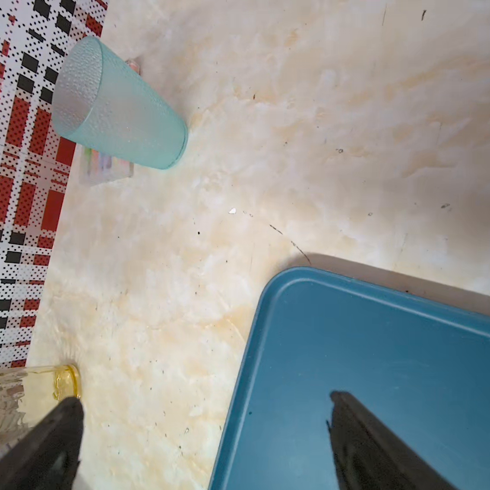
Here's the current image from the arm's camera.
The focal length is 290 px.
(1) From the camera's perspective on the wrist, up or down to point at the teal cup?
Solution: up
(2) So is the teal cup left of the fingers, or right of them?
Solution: left
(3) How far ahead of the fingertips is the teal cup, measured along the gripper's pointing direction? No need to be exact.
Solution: 20 cm
